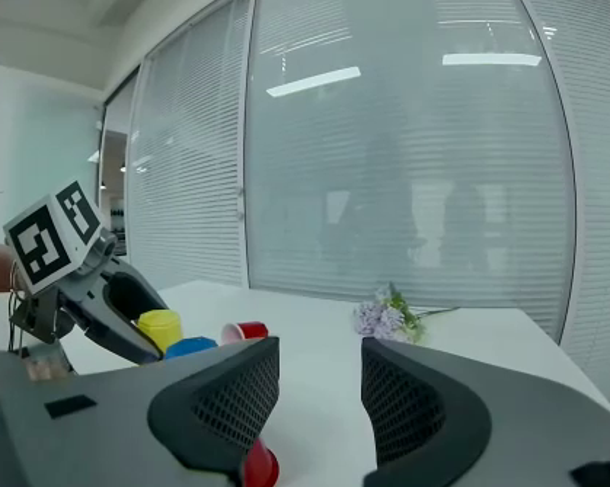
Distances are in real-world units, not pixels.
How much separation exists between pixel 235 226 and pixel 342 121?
1.784 ft

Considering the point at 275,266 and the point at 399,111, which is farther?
the point at 275,266

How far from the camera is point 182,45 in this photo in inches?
37.86

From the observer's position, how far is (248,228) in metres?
0.815

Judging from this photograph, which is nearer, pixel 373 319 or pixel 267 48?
pixel 373 319

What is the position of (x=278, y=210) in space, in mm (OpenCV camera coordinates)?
(-91, -114, 748)

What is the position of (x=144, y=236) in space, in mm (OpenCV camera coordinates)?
(-958, -33, 1178)

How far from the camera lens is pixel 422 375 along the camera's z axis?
67 millimetres

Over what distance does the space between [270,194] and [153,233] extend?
2.715ft

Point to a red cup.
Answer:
[255, 471]

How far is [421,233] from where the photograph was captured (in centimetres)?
55.4

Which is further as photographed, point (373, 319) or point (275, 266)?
point (275, 266)

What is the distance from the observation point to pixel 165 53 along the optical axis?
1.047 m

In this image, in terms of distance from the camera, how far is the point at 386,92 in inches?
21.33

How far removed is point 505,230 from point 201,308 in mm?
891

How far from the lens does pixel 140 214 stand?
3.899ft

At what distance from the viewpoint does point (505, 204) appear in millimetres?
439

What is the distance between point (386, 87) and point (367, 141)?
18.2 cm
